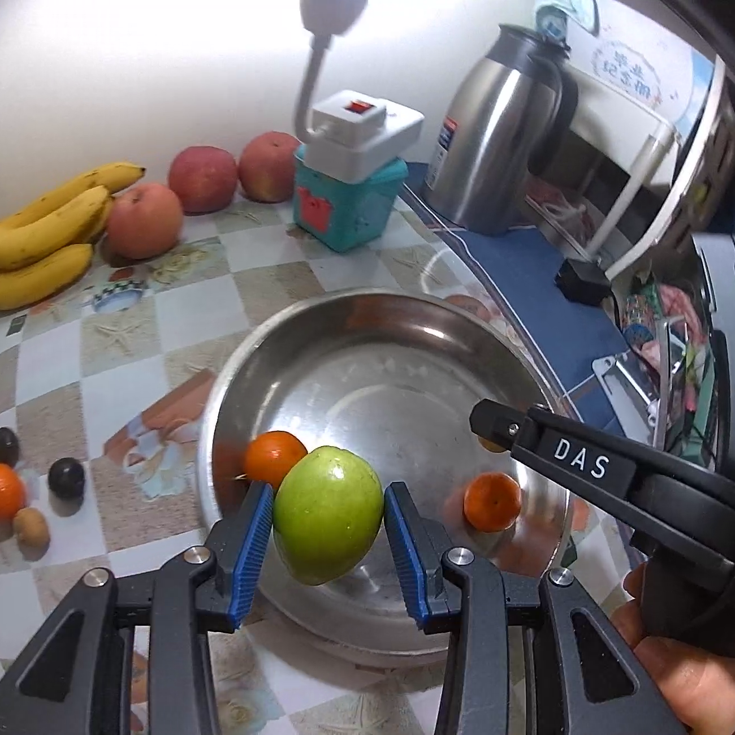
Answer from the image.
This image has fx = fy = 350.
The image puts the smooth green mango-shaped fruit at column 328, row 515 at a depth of 10.4 cm.
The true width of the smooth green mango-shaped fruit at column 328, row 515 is 3.7 cm.
